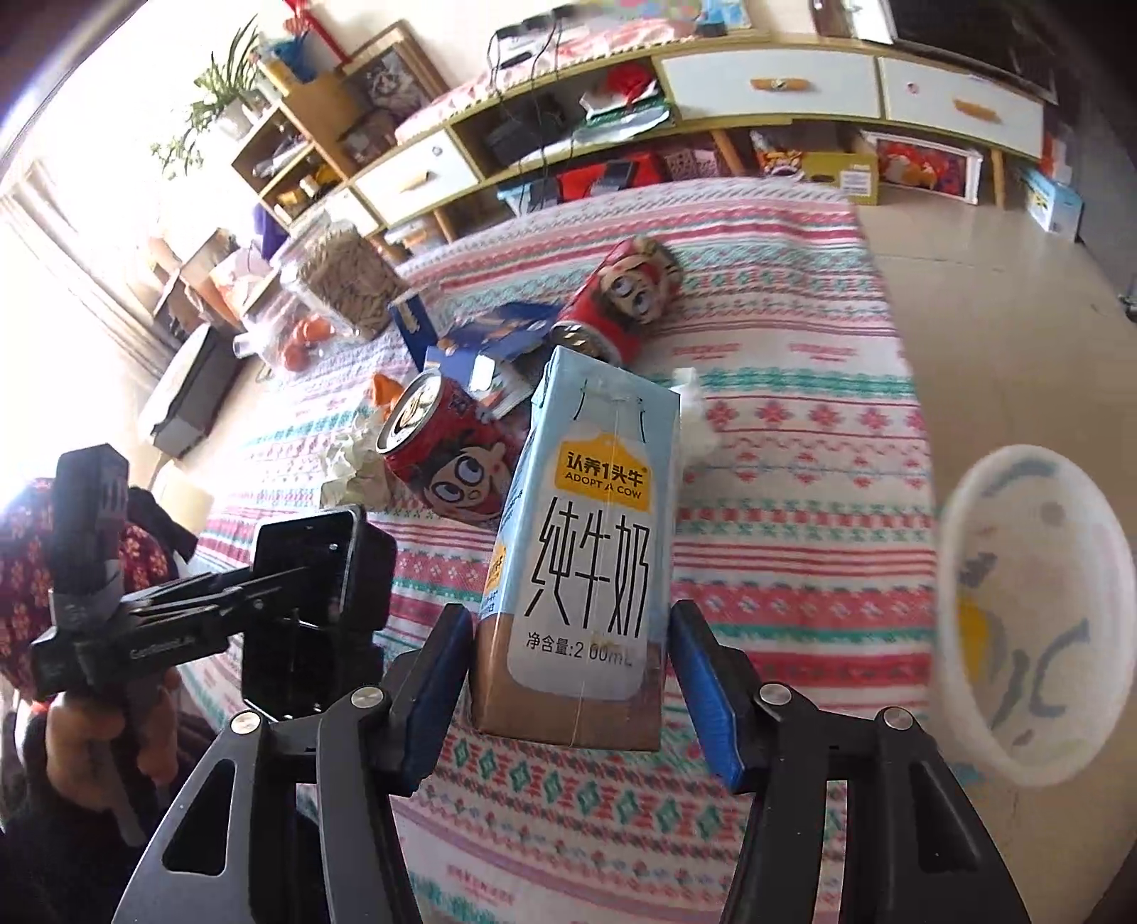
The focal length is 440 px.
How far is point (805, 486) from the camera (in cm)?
18.4
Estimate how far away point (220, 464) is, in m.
1.357
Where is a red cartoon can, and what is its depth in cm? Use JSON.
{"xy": [440, 441], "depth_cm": 18.4}
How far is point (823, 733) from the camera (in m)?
0.061
